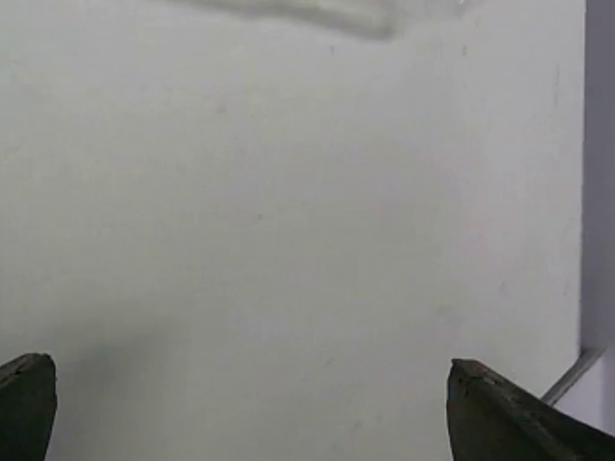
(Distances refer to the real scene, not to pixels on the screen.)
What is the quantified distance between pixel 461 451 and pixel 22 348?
6.60 inches

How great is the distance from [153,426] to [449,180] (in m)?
0.251

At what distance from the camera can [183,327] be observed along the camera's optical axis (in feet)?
0.969

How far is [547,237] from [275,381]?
0.322 metres

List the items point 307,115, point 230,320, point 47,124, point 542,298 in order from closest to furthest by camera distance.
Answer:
point 47,124, point 230,320, point 307,115, point 542,298

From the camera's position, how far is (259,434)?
33.9cm

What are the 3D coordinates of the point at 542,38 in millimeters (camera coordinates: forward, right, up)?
(529, 169, 138)

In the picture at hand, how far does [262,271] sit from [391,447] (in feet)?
0.563

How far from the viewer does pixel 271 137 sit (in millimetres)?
326

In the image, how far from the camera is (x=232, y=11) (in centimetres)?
30.1

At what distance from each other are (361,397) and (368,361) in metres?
0.021

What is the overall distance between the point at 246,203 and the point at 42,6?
0.392 ft

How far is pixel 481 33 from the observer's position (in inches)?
18.14

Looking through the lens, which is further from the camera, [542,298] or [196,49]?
[542,298]

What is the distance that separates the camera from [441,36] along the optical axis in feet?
1.396

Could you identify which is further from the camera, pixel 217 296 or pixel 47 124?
pixel 217 296

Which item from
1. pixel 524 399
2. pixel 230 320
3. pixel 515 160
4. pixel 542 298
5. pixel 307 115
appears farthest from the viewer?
pixel 542 298

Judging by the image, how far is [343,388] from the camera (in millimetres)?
389

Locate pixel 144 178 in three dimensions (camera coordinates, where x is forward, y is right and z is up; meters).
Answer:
(0.274, -0.064, 0.020)

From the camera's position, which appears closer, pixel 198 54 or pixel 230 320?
pixel 198 54

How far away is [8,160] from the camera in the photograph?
0.231 m

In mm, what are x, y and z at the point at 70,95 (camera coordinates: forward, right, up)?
(247, -83, 47)

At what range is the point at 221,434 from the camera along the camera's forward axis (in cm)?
31.9
